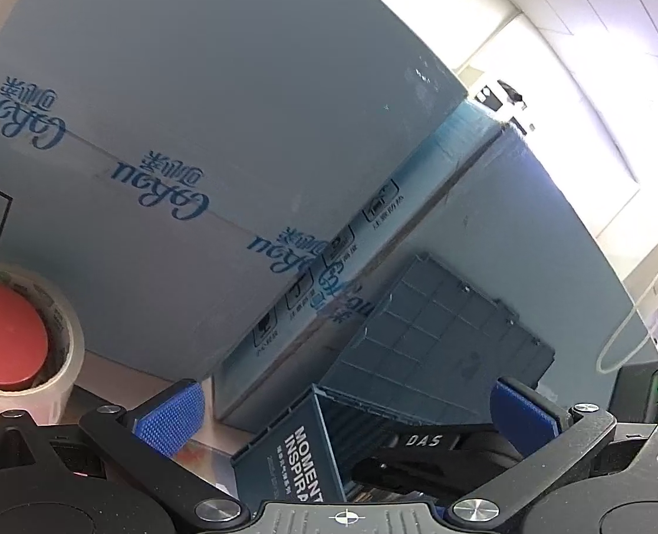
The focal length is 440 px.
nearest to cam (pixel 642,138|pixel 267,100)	Pixel 267,100.
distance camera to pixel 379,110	0.216 metres.
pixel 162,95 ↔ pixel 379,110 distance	0.109 metres.
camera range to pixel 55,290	0.206 metres.
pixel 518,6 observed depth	3.252 metres.
